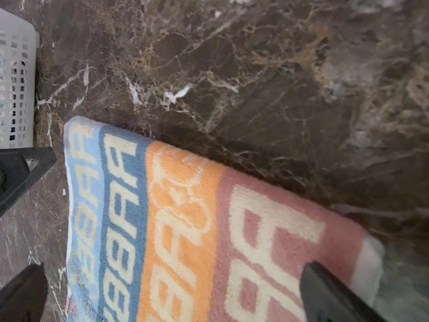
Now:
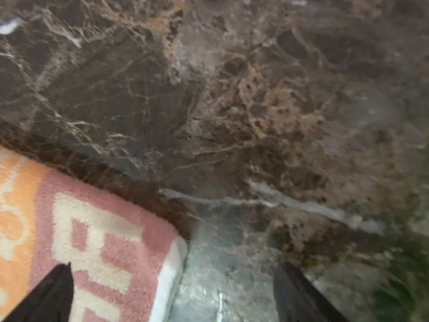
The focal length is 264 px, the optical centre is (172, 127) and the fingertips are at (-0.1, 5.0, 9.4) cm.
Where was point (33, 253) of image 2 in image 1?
[217, 241]
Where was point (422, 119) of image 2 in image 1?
out of view
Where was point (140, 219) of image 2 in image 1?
[320, 217]
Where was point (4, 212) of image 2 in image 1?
[192, 203]
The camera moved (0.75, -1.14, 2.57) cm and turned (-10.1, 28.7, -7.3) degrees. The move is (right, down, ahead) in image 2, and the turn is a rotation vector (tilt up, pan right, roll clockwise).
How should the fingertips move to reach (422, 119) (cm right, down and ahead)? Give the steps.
Same point in image 1: out of view, so can't triangulate
Estimated depth ≈ 8.4 cm
Right of the camera = (x - centre x) × depth / focal length = (422 - 172) × 8.4 / 264 = 8.0 cm
Down from the camera = (y - centre y) × depth / focal length = (119 - 127) × 8.4 / 264 = -0.3 cm
Offset = (right, down, depth) - fingertips = (8.0, -0.3, 8.4) - (-0.1, 5.0, 9.4) = (8.1, -5.3, -1.0) cm
Between the fingers? no
